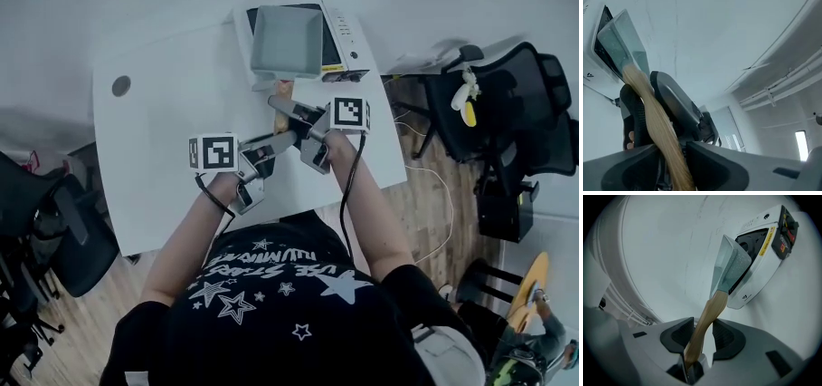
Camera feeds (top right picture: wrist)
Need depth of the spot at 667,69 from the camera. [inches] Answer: 25.8 in.
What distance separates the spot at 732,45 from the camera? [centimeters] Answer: 73.8 cm.
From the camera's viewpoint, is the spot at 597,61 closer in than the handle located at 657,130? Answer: Nope.
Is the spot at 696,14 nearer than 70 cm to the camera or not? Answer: Yep.
